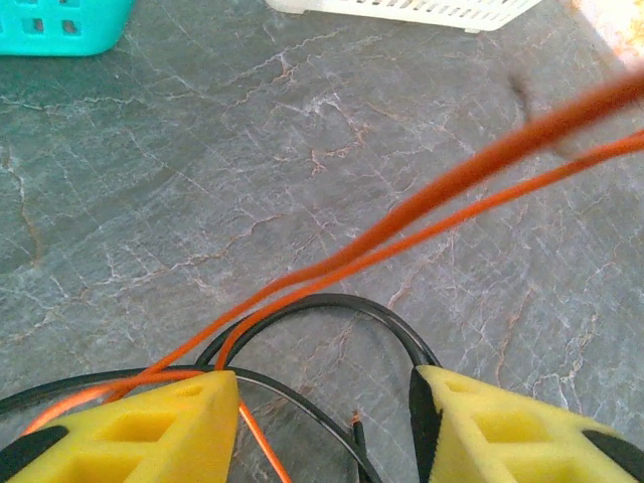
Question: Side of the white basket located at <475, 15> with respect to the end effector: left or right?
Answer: right

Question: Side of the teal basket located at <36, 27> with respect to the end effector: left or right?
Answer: left

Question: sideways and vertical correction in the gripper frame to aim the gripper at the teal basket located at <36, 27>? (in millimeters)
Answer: left: 90 mm, then up: 79 mm

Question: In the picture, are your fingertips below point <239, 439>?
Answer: no

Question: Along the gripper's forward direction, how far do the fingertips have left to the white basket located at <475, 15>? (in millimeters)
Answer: about 226 mm

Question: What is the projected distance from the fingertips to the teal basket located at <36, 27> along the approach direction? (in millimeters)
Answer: about 70 mm

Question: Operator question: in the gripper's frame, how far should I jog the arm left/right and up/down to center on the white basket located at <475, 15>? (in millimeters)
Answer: right: 98 mm, then up: 94 mm

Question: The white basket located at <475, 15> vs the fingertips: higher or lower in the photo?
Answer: higher

